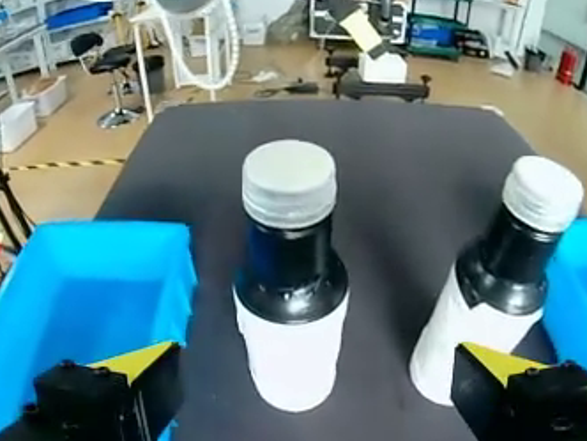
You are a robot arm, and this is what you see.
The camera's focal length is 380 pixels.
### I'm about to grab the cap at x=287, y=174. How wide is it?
The cap at x=287, y=174: about 3.6 centimeters.

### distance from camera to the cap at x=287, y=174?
Around 14.6 centimeters.

